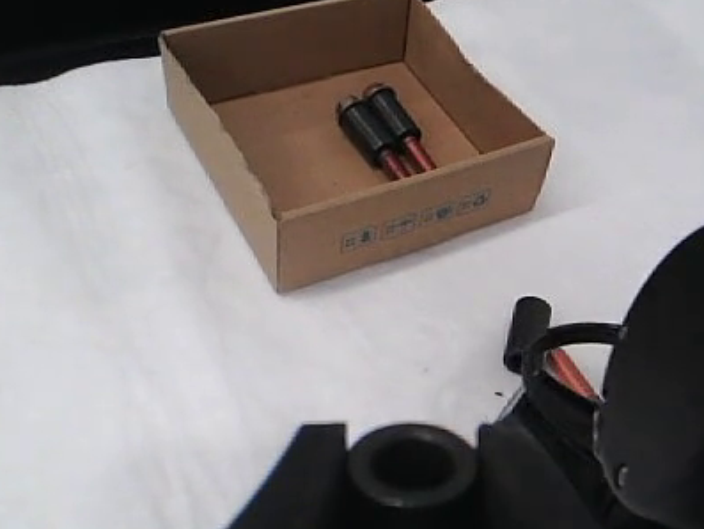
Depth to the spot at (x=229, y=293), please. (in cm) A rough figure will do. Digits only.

41

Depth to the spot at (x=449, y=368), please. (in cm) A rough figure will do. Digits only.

40

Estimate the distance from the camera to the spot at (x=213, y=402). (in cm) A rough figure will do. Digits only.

38

